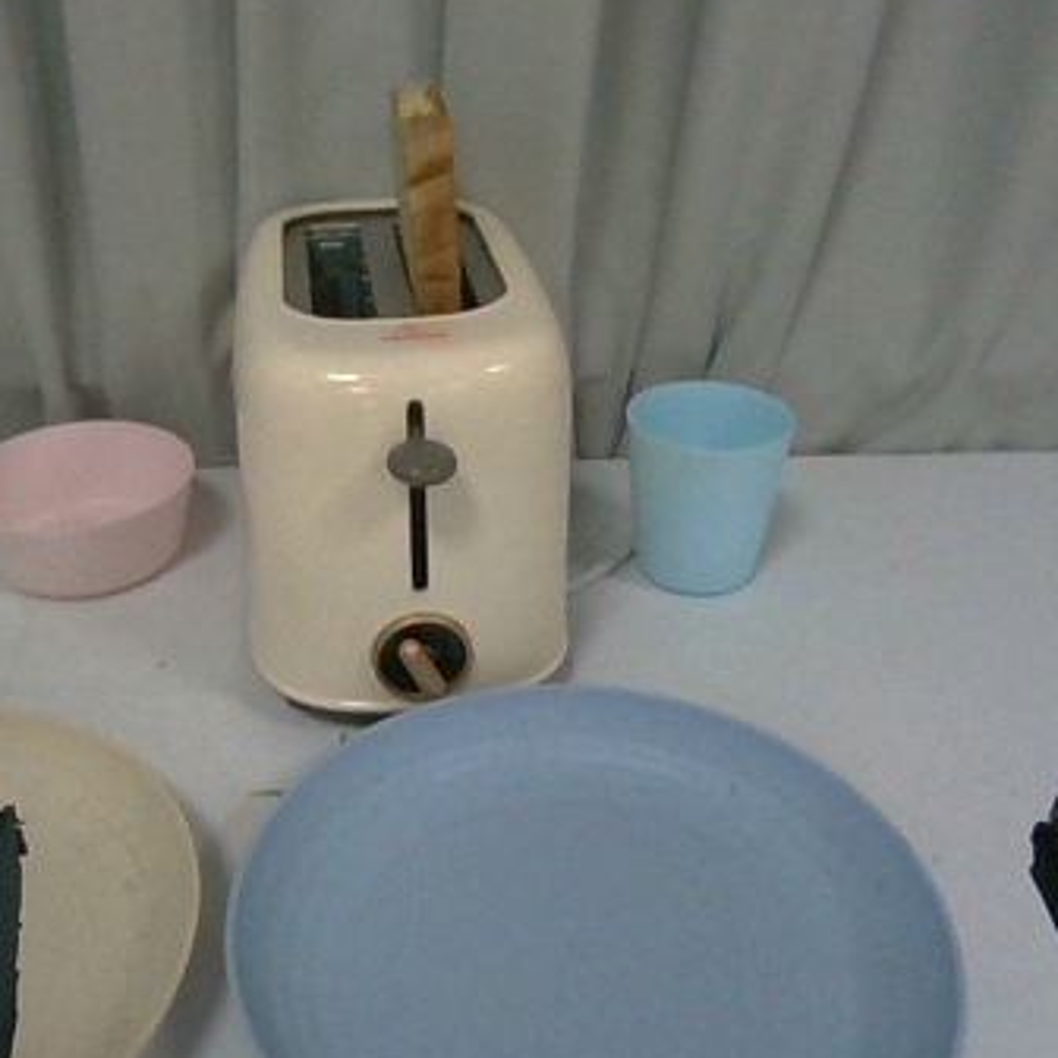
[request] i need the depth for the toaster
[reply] About 45.2 centimeters
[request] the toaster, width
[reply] About 12.8 centimeters
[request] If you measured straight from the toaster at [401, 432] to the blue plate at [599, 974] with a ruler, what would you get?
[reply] About 19.6 centimeters
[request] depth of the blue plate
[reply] About 40.6 centimeters
